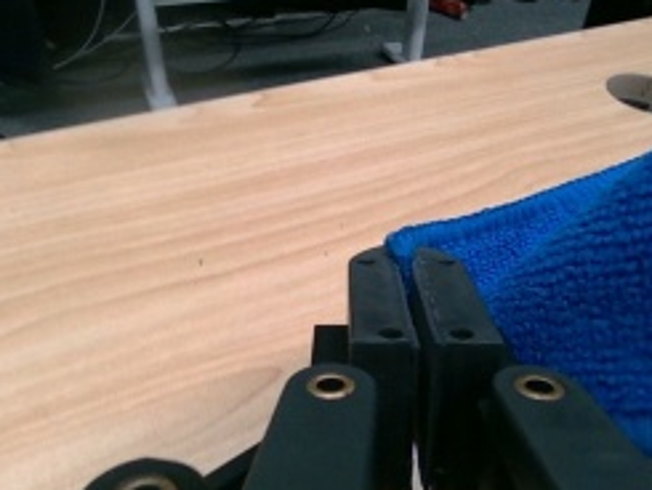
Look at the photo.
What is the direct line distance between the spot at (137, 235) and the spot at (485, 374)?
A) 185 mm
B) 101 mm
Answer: A
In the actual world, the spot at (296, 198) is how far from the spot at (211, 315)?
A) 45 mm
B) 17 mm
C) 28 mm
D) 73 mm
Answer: D
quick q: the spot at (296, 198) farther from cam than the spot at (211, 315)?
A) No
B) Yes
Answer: B
